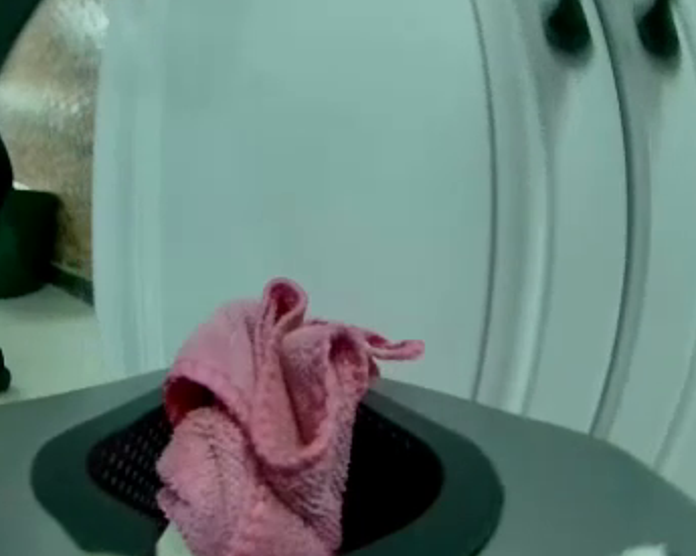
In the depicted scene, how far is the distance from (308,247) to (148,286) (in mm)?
130

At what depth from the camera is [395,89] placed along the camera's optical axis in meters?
0.115

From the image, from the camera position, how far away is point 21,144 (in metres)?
1.315

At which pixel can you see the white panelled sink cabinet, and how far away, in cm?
(306,114), 12.9 cm

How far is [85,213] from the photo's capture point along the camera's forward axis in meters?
0.992

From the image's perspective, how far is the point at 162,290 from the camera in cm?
18.4

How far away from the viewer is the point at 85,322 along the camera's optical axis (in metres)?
0.879

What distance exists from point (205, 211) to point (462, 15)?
16.2cm

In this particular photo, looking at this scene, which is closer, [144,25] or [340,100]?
[340,100]

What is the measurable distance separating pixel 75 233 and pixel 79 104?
661 millimetres

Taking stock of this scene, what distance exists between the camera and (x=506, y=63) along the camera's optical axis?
98mm

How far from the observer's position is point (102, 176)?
0.608 feet

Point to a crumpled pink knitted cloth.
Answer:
[276, 399]

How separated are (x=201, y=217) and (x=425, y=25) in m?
0.153

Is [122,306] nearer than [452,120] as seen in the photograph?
No

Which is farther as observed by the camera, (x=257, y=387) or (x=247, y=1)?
(x=247, y=1)

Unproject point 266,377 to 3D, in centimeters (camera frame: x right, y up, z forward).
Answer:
(-2.0, -2.6, 7.6)

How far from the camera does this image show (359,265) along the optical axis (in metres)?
0.135

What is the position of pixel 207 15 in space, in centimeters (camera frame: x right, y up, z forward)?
(-8.0, 16.3, 13.2)
